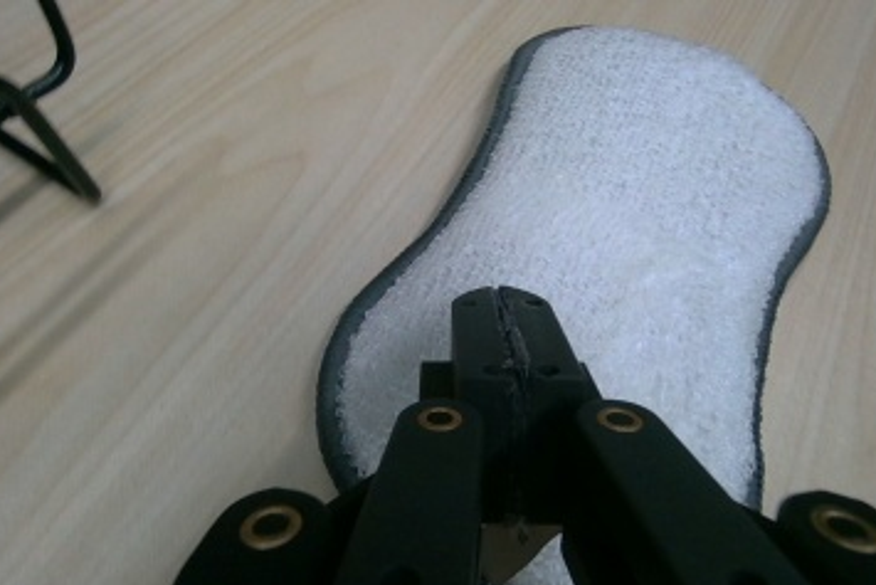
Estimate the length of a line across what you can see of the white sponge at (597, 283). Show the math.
Real size ≈ 9.9 cm
Opposite edges: (414, 241), (770, 324)
Size in the image = √((770 − 414)² + (324 − 241)²) = 366 px
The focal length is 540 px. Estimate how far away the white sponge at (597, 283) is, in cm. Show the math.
Depth = focal length × real size ÷ size in the image = 540 × 9.9 ÷ 366 = 14.6 cm
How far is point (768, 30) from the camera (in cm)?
19.5
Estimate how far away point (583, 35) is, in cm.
17.6
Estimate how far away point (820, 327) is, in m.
0.147
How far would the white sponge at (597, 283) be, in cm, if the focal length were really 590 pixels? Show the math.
Depth = focal length × real size ÷ size in the image = 590 × 9.9 ÷ 366 = 16.0 cm
